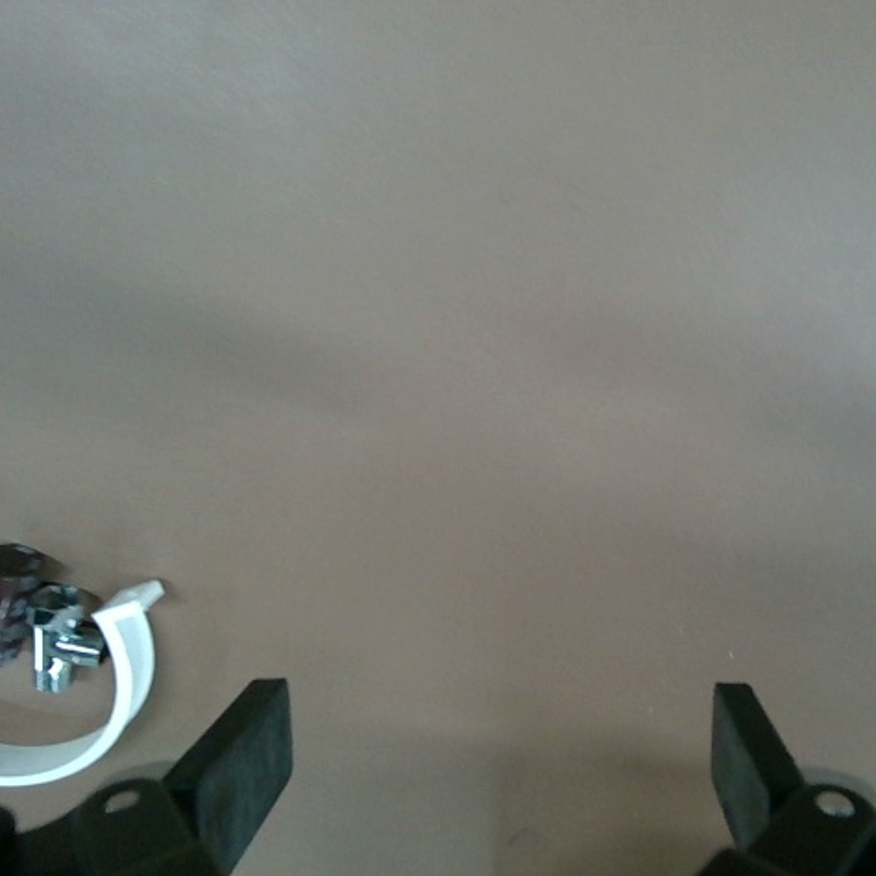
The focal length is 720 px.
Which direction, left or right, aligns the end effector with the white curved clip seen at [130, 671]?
left
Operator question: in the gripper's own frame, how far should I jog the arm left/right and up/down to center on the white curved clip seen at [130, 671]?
21.2 cm to the left; 7.4 cm down
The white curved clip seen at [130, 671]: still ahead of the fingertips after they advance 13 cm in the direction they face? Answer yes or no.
yes
